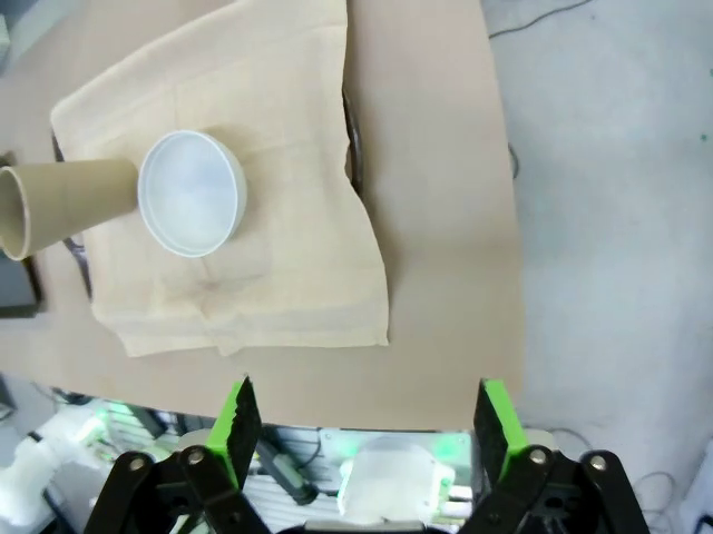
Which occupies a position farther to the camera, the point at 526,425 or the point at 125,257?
the point at 526,425

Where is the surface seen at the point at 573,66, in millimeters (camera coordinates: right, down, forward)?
(637, -619, 965)

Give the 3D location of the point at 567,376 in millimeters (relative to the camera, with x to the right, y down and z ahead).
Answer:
(740, 357, 1266)

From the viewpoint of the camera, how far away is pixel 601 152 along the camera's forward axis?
1025mm

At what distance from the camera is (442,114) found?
310 millimetres

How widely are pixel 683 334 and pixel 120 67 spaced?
5.433 feet

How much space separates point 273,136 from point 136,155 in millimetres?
177

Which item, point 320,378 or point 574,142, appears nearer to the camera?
point 320,378

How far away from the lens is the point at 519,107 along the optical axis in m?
1.051

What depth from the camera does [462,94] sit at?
0.300 m

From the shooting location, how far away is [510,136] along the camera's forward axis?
42.79 inches

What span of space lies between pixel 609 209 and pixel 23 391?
4.103 m

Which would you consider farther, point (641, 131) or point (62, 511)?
point (62, 511)

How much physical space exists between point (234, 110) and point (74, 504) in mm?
4685

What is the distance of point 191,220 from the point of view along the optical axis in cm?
38.0

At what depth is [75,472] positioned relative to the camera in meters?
2.618

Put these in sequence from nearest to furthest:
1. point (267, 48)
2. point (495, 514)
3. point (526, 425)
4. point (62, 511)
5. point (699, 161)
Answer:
point (495, 514), point (267, 48), point (699, 161), point (526, 425), point (62, 511)

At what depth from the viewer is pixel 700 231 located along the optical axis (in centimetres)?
98.7

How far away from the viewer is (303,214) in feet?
1.178

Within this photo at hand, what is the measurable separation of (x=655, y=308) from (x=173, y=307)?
1396mm

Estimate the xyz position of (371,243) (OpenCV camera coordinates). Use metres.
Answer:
(0.011, -0.026, 0.329)

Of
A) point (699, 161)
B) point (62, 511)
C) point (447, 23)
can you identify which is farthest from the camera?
point (62, 511)

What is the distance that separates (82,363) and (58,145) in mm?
358
